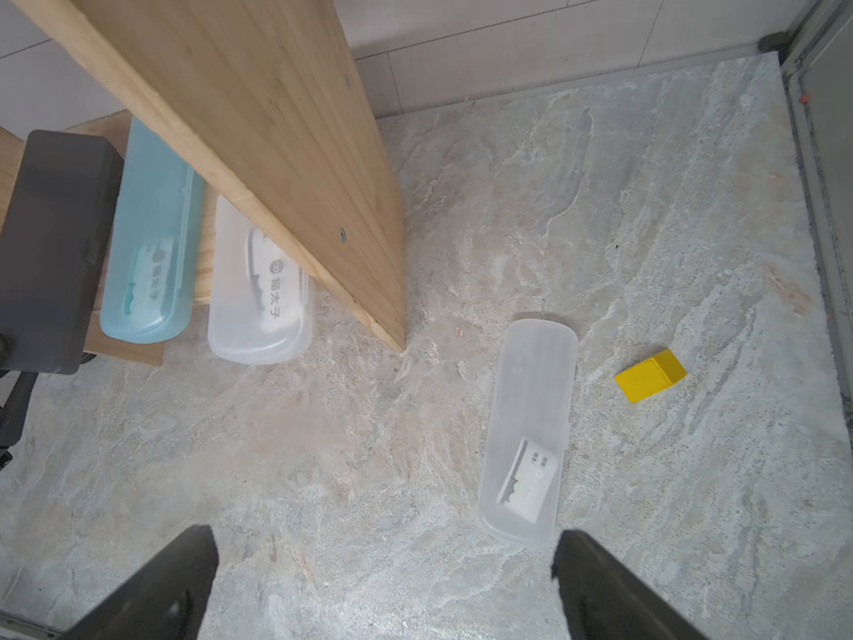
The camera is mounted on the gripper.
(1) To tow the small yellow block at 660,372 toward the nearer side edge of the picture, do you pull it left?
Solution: no
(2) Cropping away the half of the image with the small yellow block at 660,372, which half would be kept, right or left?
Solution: left
